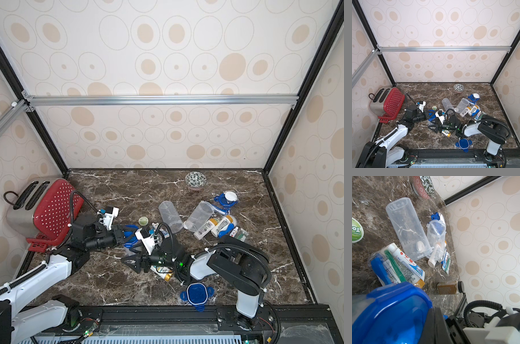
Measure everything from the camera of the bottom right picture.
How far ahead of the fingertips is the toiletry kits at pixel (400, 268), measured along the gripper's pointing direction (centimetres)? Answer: 11.2 centimetres
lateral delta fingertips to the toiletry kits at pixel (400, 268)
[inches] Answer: left by 2.8 inches
